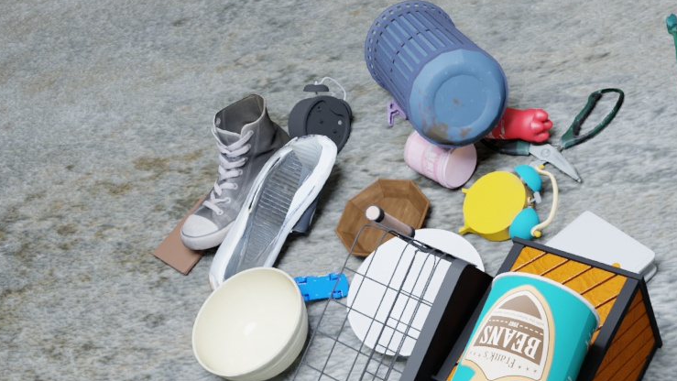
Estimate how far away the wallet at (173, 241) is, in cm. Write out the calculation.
Opposite edges: (204, 196), (153, 254)
Real size parallel to the image plane: about 11.6 cm
Size in pixels = sqrt((204 - 153)^2 + (254 - 196)^2) = 77 px
Focal length: about 840 px
Distance from the camera = focal length * real size / size in pixels = 840 * 11.6 / 77 = 126.5 cm
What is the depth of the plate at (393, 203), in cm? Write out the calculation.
Opposite edges: (337, 235), (421, 191)
Real size parallel to the image plane: about 12.6 cm
Size in pixels = sqrt((421 - 337)^2 + (235 - 191)^2) = 95 px
Distance from the camera = focal length * real size / size in pixels = 840 * 12.6 / 95 = 111.4 cm
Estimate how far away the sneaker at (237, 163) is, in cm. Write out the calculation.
Opposite edges: (266, 105), (180, 237)
Real size parallel to the image plane: about 22.7 cm
Size in pixels = sqrt((266 - 180)^2 + (237 - 105)^2) = 158 px
Distance from the camera = focal length * real size / size in pixels = 840 * 22.7 / 158 = 120.7 cm
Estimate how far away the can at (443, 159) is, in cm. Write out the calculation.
Opposite edges: (404, 152), (474, 170)
Real size parallel to the image plane: about 9.6 cm
Size in pixels = sqrt((474 - 404)^2 + (170 - 152)^2) = 72 px
Distance from the camera = focal length * real size / size in pixels = 840 * 9.6 / 72 = 112.0 cm
